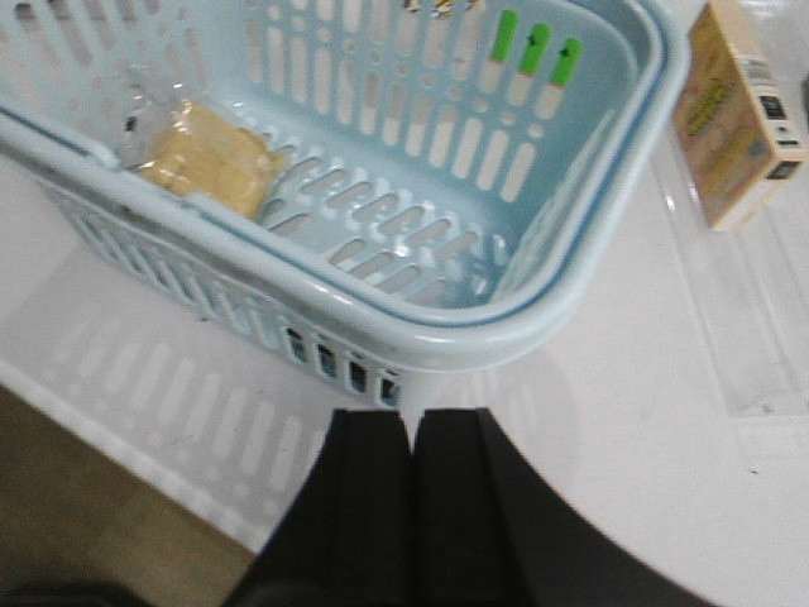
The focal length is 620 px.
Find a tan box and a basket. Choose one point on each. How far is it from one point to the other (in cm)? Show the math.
Tan box: at (740, 108), depth ≈ 42.6 cm
Basket: at (546, 301), depth ≈ 21.3 cm
Offset across the image ≈ 22.0 cm
Depth offset = 42.6 - 21.3 = 21.3 cm
Total distance = √(offset across the image² + depth offset²) = √(22.0² + 21.3²) = 30.6 cm
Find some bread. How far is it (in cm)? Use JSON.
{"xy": [207, 163], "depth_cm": 38.6}
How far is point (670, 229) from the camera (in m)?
0.469
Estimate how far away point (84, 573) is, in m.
0.984
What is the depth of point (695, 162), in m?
0.477
